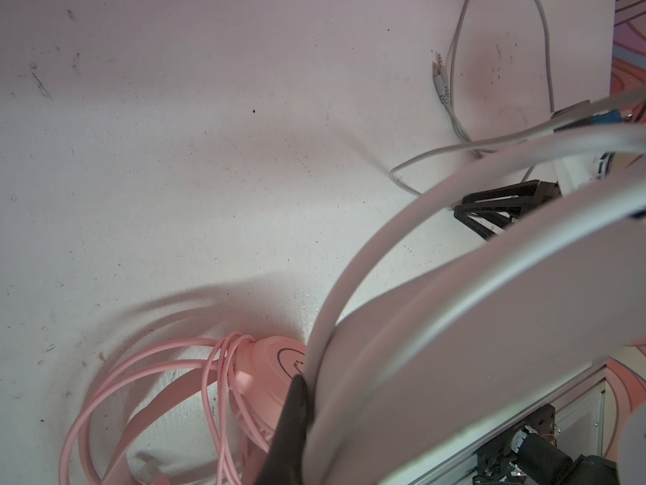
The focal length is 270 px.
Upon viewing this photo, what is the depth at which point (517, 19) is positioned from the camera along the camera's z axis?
0.39 m

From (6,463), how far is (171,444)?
0.12 meters

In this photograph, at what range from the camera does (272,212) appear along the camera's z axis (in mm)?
268

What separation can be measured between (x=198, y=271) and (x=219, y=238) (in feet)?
0.11

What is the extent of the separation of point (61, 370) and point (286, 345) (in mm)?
181

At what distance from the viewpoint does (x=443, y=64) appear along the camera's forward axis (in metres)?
0.34

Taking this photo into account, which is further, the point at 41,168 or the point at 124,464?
the point at 124,464

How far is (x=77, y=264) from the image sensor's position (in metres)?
0.20

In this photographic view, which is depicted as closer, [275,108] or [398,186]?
[275,108]

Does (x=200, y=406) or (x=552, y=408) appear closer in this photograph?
(x=200, y=406)

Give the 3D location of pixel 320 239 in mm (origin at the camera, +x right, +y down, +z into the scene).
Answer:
(-4, -3, 294)

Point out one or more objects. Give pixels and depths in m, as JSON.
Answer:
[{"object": "plugs", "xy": [440, 78], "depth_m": 0.334}]

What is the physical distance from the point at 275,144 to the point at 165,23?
0.12 meters

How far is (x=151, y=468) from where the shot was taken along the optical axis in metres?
0.24

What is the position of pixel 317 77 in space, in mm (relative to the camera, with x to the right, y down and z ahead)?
(-7, -155, 271)

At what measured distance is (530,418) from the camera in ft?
1.65

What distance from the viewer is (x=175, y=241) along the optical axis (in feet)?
0.76

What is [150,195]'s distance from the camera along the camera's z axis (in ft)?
0.72
